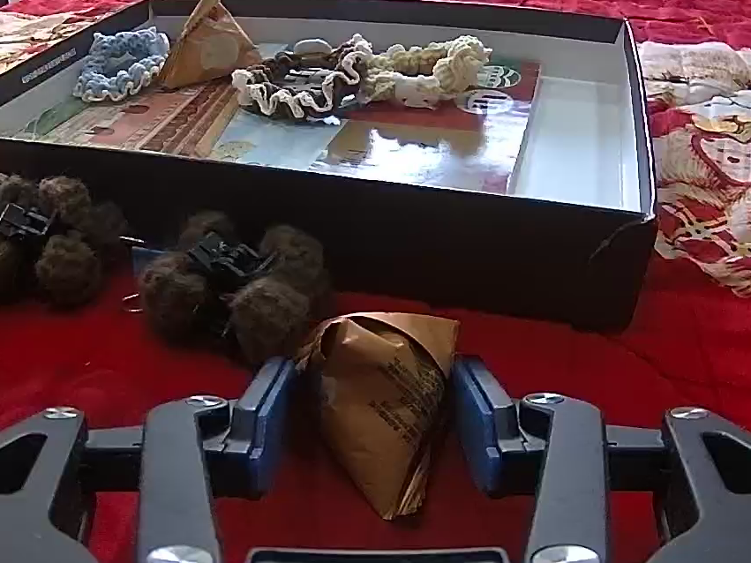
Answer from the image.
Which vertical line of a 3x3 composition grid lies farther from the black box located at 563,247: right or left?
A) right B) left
B
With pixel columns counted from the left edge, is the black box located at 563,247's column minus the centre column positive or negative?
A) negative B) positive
B
